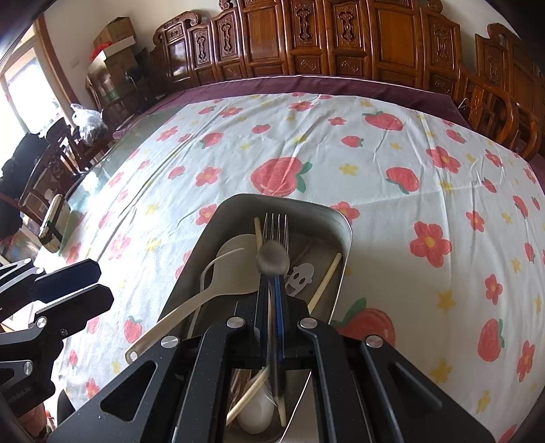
Looking at this photo, what's the depth of point (322,108)?
0.374 m.
Checking: how far is point (165,157) from my camera right now?
0.388 m.
Compared to point (354,348), how much farther from the lens is point (112,109)?
0.965 m.
Checking: how far is point (112,109) from point (354,348)?
1.827 m.
